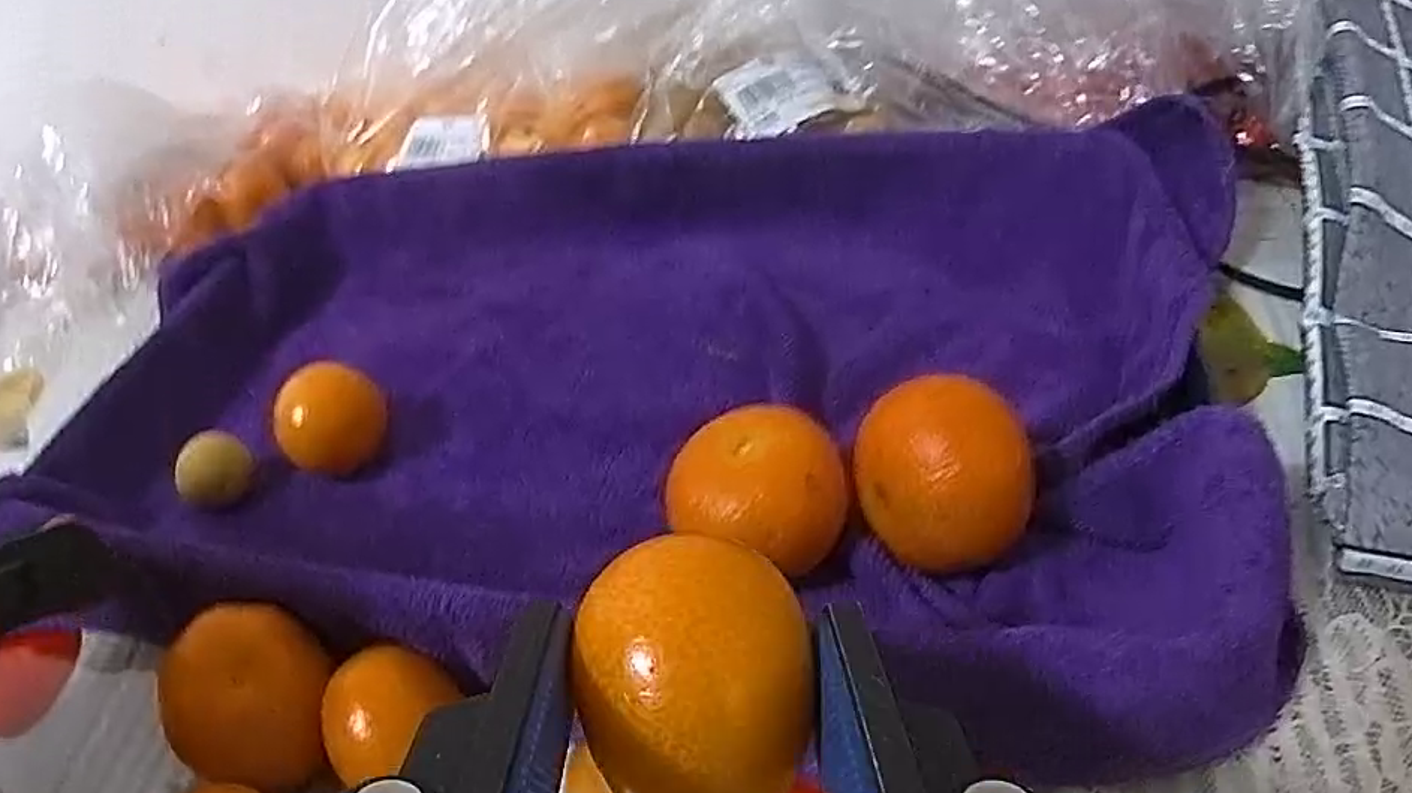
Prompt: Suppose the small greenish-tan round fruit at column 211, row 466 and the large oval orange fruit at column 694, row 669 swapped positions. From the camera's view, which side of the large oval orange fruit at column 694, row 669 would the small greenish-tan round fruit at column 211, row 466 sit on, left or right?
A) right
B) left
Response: A) right

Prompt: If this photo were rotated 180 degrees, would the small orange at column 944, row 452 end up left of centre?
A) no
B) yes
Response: B) yes

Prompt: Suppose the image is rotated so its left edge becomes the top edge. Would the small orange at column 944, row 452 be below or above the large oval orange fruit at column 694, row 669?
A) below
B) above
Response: A) below

